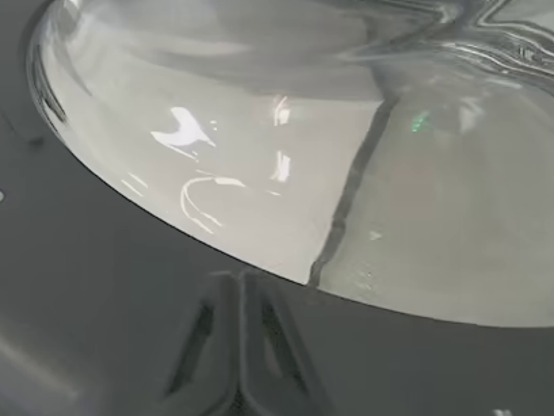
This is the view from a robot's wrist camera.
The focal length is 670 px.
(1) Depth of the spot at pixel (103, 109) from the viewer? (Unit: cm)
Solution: 17.1 cm
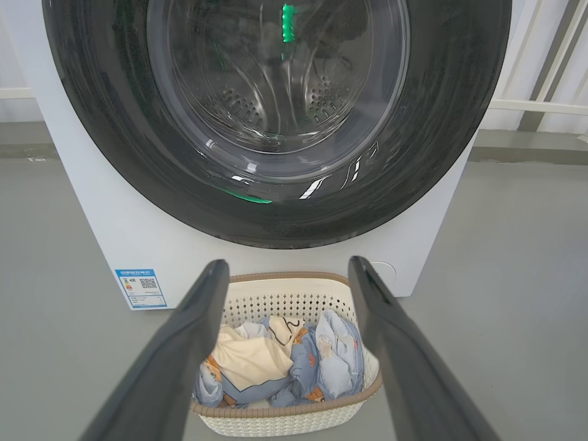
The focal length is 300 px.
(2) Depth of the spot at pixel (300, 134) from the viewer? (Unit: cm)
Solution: 44.3 cm
